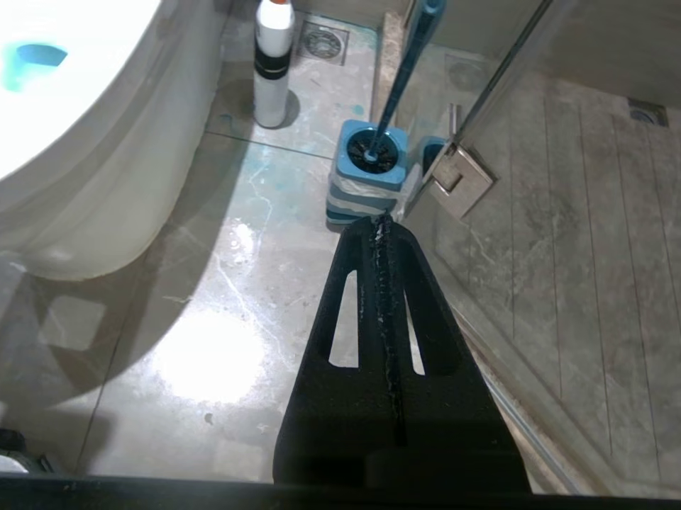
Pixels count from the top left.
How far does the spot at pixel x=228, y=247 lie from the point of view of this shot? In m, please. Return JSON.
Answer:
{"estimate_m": 0.746}
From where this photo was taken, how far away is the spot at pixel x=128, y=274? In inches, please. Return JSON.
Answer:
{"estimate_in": 27.5}
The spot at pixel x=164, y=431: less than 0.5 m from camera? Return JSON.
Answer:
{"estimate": false}
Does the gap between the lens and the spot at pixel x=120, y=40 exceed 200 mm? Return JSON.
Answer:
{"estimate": true}
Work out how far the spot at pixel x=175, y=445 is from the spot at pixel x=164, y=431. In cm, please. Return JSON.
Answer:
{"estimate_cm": 2.5}
